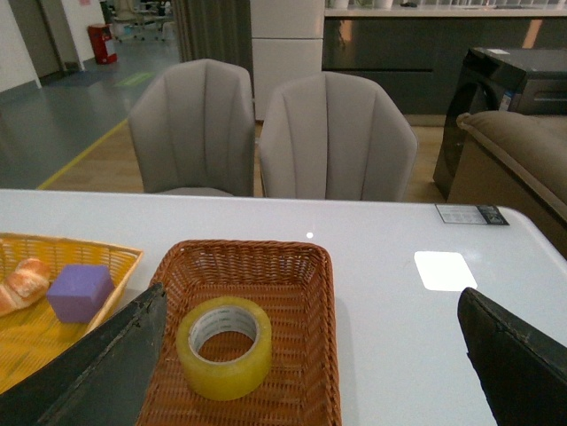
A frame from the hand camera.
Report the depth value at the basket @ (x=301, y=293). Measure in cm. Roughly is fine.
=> 55 cm
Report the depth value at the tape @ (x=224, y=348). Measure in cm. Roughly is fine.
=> 46 cm
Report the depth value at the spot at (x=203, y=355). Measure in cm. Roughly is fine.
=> 46 cm
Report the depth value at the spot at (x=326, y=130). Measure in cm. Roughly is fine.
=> 110 cm
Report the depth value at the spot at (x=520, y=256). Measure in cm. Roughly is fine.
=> 67 cm
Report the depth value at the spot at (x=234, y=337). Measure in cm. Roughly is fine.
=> 48 cm
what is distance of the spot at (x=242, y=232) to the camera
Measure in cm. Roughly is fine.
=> 71 cm
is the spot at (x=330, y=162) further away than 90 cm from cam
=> Yes
